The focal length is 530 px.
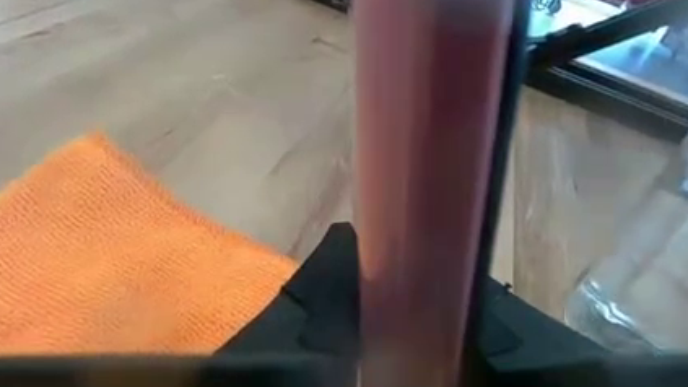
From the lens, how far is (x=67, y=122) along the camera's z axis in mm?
265

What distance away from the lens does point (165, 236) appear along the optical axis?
8.34 inches

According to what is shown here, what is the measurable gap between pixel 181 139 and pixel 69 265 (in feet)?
0.369

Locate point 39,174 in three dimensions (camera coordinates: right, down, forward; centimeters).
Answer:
(-11.9, -0.7, 20.1)

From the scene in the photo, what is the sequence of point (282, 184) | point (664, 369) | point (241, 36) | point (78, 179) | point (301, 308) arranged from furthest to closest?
point (241, 36), point (282, 184), point (78, 179), point (301, 308), point (664, 369)

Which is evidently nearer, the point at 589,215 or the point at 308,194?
the point at 308,194

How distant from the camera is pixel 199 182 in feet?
0.855

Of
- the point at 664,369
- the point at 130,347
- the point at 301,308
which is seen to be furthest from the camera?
the point at 130,347

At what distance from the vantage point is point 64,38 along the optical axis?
0.332m

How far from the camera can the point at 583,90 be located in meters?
0.504

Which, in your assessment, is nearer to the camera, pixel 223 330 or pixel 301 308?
pixel 301 308

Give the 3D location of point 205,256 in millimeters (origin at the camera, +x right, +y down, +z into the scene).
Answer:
(-55, 25, 211)

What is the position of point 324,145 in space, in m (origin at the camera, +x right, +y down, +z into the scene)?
(-0.012, -0.030, 0.326)

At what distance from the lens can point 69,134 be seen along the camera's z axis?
0.259 metres

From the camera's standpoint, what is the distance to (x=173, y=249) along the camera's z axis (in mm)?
209

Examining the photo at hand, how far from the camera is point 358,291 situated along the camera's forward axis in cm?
7.6

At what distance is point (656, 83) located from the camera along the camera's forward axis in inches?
20.30

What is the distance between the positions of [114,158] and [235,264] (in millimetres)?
68

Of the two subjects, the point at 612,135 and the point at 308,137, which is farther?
the point at 612,135

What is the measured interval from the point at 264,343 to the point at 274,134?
26.5 centimetres

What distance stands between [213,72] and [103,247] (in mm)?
192

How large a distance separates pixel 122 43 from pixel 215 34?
0.258 feet

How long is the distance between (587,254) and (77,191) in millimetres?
275
